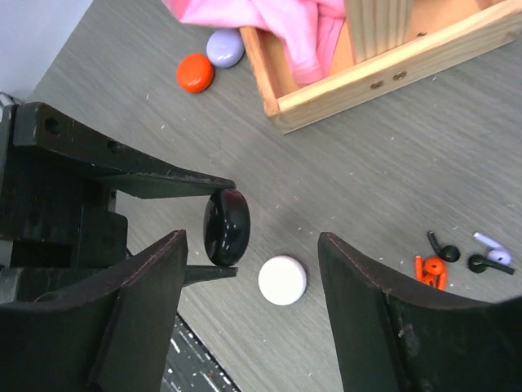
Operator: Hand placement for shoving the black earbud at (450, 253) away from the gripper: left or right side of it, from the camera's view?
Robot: left
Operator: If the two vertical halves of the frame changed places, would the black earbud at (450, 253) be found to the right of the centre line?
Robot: no
